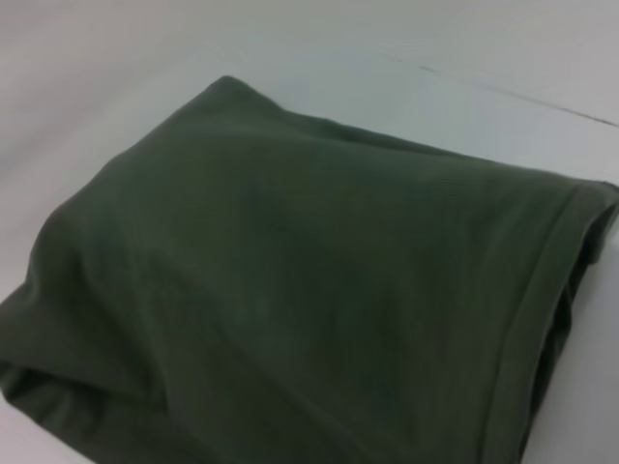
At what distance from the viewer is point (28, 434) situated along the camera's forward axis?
0.901ft

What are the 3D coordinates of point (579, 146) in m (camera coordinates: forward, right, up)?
(0.326, 0.145, 0.048)

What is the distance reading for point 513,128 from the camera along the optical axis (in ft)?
1.127

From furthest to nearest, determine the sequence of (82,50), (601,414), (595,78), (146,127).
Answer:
(82,50), (146,127), (595,78), (601,414)

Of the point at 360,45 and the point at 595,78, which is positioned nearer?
the point at 595,78

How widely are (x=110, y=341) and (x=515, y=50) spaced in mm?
305

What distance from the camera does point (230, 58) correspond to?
1.441ft

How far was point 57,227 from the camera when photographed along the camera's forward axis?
26.5 cm

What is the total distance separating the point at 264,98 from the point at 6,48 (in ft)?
0.905

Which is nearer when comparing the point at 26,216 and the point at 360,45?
the point at 26,216

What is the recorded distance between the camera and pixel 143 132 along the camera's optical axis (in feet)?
1.317

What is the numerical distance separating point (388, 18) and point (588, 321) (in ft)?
0.897

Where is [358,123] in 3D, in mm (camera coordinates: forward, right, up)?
(370, 27, 70)

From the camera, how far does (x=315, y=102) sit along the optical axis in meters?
0.390

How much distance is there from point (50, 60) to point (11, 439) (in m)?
0.323

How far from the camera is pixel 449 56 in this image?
39.7cm

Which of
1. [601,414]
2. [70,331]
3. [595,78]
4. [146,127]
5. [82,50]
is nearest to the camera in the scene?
[601,414]

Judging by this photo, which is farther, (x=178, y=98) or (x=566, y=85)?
(x=178, y=98)

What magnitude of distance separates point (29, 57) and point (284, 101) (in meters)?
0.243

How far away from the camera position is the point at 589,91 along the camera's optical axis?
35.2 cm

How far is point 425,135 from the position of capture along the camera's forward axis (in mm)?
352

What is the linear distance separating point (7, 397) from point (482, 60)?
1.101 feet

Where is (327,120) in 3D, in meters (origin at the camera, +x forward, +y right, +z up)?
(0.366, 0.007, 0.071)
